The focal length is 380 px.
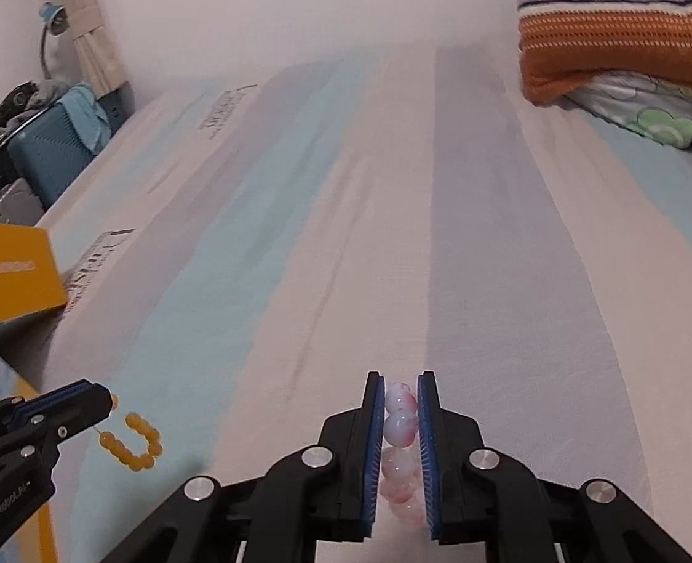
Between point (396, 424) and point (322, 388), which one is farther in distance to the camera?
point (322, 388)

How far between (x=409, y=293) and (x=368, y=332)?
5.2 centimetres

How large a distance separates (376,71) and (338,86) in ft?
0.353

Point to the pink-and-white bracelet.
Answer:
(399, 427)

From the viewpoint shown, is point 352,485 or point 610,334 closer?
point 352,485

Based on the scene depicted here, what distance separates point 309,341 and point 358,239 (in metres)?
0.135

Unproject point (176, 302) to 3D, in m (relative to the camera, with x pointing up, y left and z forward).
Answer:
(-0.021, 0.186, 0.384)

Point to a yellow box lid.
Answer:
(10, 273)

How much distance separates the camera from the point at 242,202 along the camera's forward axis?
0.514 metres

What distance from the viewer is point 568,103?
578 millimetres

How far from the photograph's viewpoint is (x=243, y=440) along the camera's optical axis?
0.825 feet

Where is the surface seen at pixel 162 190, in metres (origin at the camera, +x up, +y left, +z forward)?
(0.169, 0.349, 0.639)

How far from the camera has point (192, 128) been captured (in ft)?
2.722

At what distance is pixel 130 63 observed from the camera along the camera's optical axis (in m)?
1.009

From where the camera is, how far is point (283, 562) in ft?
0.153

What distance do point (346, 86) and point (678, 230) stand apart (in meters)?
0.714

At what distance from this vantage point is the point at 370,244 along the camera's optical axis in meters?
0.383

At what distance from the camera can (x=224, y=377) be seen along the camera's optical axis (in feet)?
0.973

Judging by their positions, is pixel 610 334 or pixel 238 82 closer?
pixel 610 334
